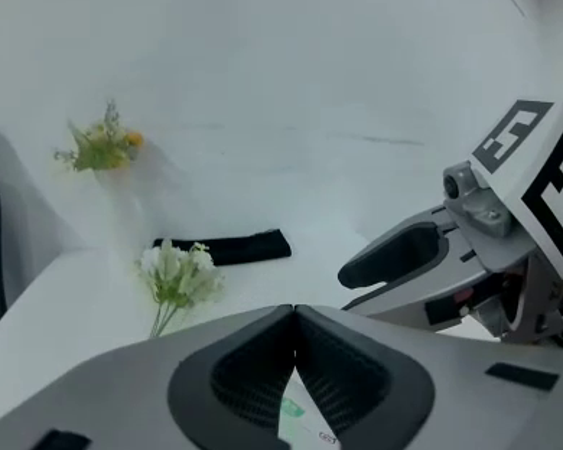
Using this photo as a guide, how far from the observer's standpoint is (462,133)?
2.213 ft

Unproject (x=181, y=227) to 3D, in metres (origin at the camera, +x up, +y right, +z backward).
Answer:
(-0.009, -0.266, -0.556)

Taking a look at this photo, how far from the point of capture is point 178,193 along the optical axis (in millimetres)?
519

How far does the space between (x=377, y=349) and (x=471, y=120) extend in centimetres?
108.0

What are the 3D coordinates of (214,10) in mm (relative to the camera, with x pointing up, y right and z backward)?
(484, -165, -351)

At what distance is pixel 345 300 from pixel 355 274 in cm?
26.6

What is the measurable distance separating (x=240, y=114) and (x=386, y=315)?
0.506 m

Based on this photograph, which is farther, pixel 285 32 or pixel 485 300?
pixel 285 32

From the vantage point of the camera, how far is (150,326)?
0.326m

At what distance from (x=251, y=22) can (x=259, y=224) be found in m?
0.523

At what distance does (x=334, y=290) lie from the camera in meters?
0.448

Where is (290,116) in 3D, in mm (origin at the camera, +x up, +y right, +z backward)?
(276, 22, -507)

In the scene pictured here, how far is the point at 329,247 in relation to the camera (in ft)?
2.007

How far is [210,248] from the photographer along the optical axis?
1.788 ft

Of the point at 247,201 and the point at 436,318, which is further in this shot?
the point at 247,201

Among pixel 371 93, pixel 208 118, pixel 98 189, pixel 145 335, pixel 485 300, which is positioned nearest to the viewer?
pixel 485 300

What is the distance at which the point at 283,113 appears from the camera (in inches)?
19.65

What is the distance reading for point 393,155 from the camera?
62.9 centimetres

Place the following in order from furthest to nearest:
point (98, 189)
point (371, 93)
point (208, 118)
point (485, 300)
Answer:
1. point (371, 93)
2. point (208, 118)
3. point (98, 189)
4. point (485, 300)

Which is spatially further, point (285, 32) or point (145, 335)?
point (285, 32)

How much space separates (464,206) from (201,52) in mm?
560

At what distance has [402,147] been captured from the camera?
0.626 m

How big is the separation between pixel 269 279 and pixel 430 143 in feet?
2.364
